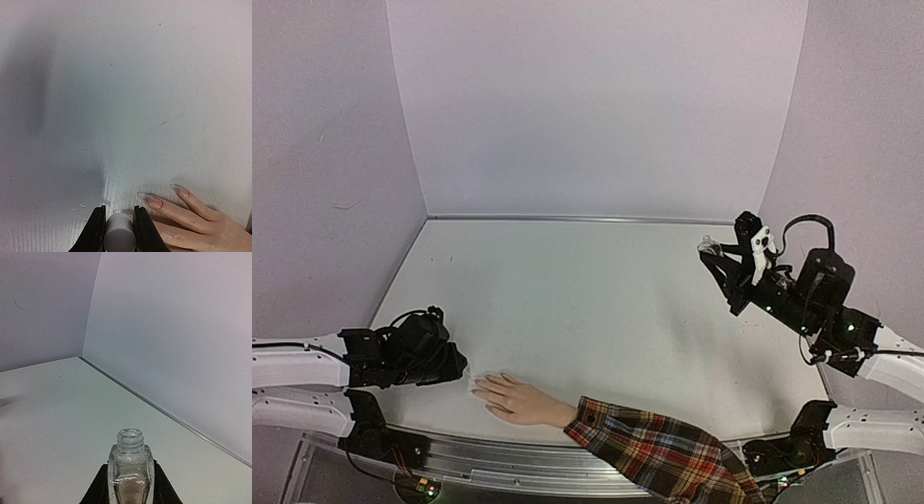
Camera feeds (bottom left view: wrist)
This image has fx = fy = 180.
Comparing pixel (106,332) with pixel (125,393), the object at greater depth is pixel (106,332).
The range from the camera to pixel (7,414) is 0.484m.
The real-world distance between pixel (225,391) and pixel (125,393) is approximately 0.397m.
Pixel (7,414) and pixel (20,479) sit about 0.239m from each other.
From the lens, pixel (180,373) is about 0.660m away.
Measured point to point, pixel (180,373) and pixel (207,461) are 0.333m apart.
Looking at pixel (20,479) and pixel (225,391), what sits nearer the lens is pixel (20,479).
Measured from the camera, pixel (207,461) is 0.494m away.
